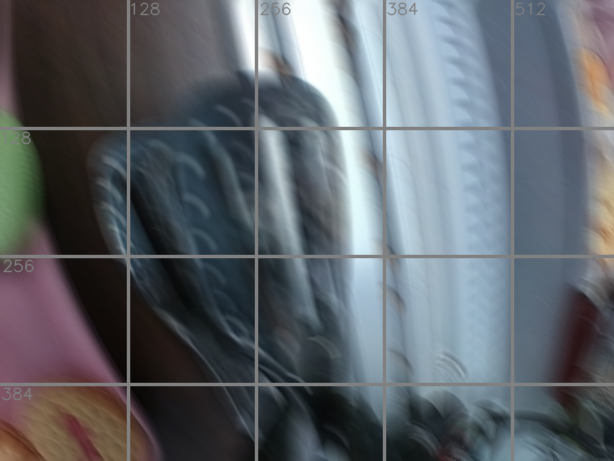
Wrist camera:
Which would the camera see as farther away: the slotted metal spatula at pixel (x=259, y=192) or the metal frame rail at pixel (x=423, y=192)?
metal frame rail

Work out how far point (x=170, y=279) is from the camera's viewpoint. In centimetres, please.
8.3

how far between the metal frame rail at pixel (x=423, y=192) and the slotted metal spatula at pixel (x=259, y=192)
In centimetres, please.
9.0

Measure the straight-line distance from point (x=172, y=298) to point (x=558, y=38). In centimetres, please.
30.3

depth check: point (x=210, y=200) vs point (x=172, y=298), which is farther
point (x=172, y=298)

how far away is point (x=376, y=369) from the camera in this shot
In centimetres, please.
14.5

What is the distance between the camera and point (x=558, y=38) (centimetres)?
17.0

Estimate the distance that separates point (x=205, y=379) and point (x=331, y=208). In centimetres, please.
8.2

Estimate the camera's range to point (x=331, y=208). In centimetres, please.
7.5

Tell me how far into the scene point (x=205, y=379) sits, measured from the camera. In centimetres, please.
10.9

